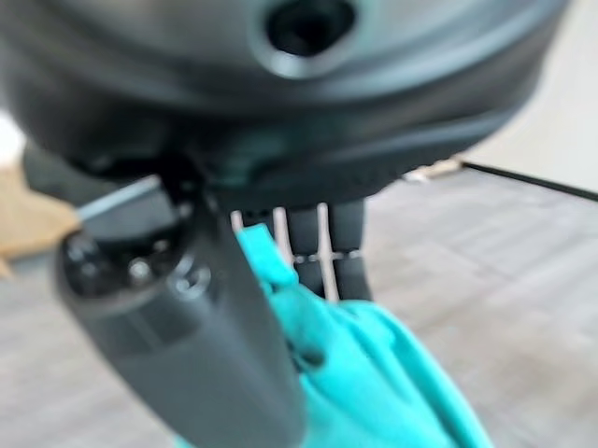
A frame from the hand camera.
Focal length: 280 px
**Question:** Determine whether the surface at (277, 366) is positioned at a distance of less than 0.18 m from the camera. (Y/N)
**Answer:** Y

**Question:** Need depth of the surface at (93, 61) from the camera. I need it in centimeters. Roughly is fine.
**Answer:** From where the picture was taken, the surface at (93, 61) is about 4 cm away.

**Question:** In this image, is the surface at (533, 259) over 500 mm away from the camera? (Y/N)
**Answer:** Y

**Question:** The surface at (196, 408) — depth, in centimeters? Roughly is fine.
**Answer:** Looking through the camera, the surface at (196, 408) is about 6 cm away.

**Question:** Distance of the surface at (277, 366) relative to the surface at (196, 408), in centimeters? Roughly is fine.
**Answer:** Measured in 3D, the distance from the surface at (196, 408) to the surface at (277, 366) is 2 cm.

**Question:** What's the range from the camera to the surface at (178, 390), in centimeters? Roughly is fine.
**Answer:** Relative to the camera, the surface at (178, 390) sits at a depth of 6 cm.

